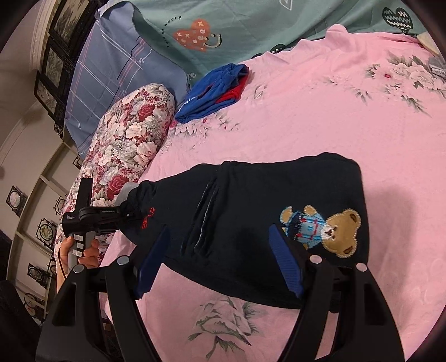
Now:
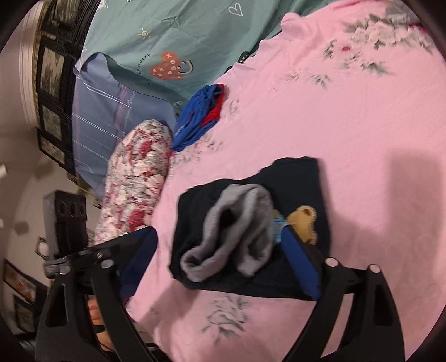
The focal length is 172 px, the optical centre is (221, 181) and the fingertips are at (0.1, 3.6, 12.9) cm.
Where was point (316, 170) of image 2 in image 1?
[360, 176]
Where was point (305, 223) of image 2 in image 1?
[348, 228]
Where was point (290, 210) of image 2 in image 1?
[333, 211]
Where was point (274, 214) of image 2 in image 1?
[310, 211]
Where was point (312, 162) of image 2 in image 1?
[356, 167]
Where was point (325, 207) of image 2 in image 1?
[367, 216]
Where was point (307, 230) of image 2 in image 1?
[350, 237]
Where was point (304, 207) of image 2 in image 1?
[351, 211]
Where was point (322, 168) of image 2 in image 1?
[360, 176]
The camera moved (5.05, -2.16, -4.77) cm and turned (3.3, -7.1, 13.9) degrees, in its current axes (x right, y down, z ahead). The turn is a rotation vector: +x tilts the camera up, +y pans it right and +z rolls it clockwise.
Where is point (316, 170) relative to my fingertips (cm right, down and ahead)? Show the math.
Match in image 1: (360, 176)
Lens distortion: too large to triangulate
Depth ≈ 16.4 cm
Right of the camera ≈ 10.2 cm
Down from the camera ≈ -1.2 cm
From the fingertips = (right, down, depth) - fingertips = (10.2, -1.2, 16.4) - (0.1, 3.6, 12.9) = (10.1, -4.8, 3.5) cm
Would the fingertips close on that exact spot? no
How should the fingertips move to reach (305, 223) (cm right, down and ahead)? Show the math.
Match in image 1: (348, 228)
Lens distortion: too large to triangulate
Depth ≈ 14.1 cm
Right of the camera ≈ 7.7 cm
Down from the camera ≈ 3.9 cm
From the fingertips = (right, down, depth) - fingertips = (7.7, 3.9, 14.1) - (0.1, 3.6, 12.9) = (7.6, 0.3, 1.2) cm
Would the fingertips close on that exact spot? no
